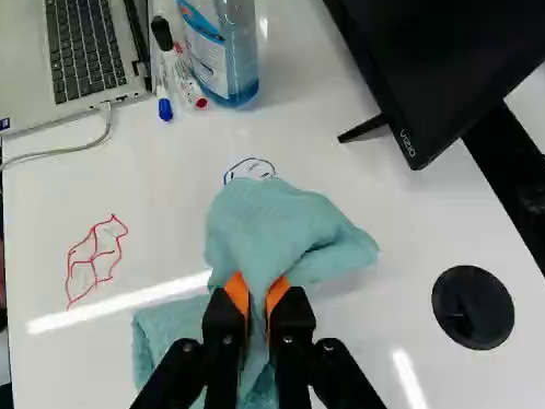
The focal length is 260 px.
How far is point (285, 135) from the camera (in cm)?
35.3
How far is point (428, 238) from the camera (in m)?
0.307
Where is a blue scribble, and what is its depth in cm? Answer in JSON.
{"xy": [251, 168], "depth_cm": 33.9}
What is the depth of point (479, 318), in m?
0.280
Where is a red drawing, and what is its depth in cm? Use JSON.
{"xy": [96, 259], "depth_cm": 31.1}
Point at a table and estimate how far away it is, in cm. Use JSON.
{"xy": [386, 302], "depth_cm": 28.8}
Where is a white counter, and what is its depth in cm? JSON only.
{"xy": [354, 186], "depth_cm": 32.9}
